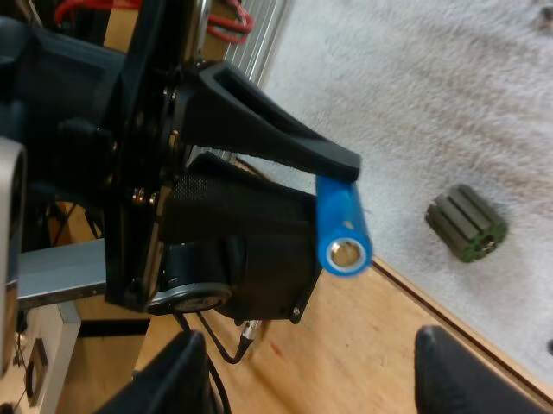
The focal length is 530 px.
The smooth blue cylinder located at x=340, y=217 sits 18.4 centimetres from the camera.
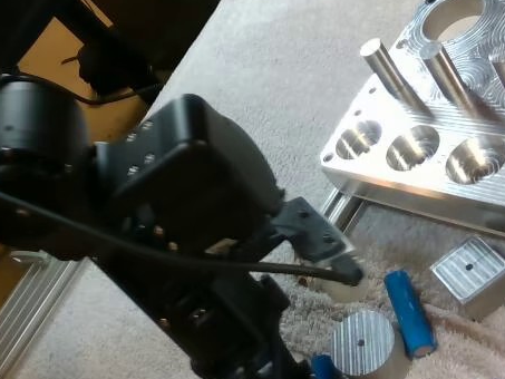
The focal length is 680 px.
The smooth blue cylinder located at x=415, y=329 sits 46.7 centimetres from the camera.
